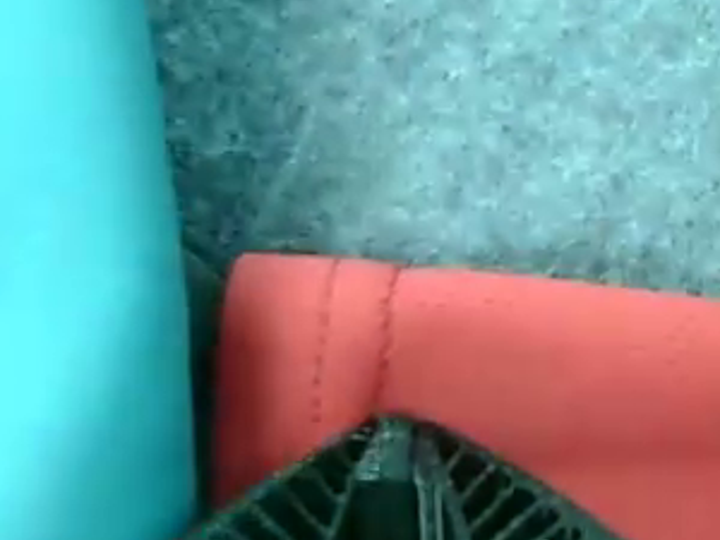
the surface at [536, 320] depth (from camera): 11.7 cm
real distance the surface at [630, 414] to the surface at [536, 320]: 1.4 cm
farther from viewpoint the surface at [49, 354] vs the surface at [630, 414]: the surface at [630, 414]
